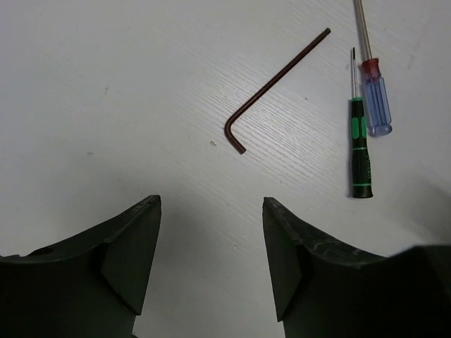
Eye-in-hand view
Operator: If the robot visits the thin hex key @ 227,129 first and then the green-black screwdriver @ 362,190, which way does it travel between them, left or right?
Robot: Right
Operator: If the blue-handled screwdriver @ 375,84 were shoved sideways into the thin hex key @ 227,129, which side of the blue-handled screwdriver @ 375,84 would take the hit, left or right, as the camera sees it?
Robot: Left
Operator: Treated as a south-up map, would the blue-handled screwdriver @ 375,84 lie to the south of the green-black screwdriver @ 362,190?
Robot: Yes
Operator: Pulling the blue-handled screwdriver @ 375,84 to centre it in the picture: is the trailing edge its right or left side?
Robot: Right
